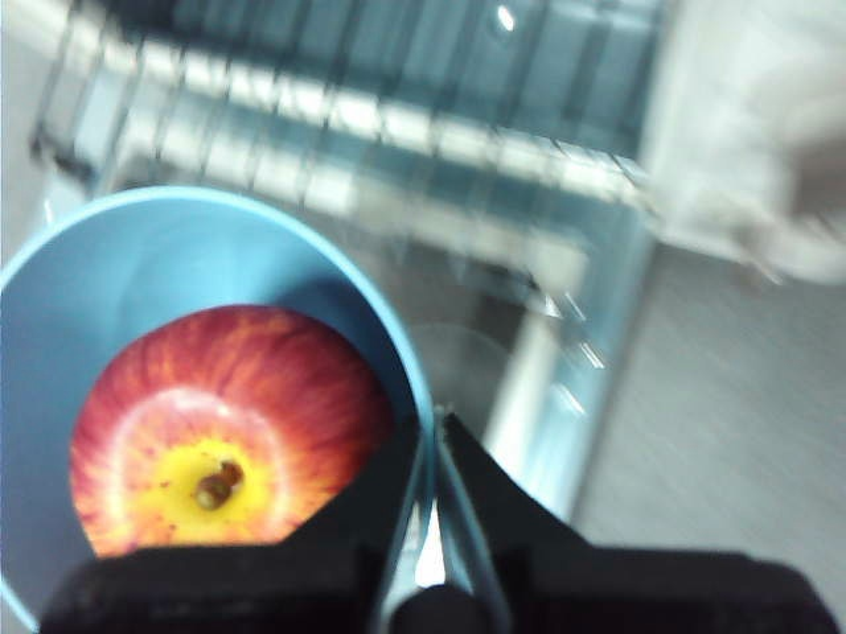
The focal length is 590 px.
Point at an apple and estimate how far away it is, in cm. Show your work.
Pixel: (228, 423)
Endpoints: (72, 438), (391, 412)
Apparent size = √((391 - 72)² + (438 - 412)²) = 320 px
True size ≈ 7.1 cm
Depth = focal length · true size / apparent size = 590 · 7.1 / 320 = 13.1 cm
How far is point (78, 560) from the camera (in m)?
0.149
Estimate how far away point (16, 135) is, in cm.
31.8
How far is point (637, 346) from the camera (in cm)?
26.4
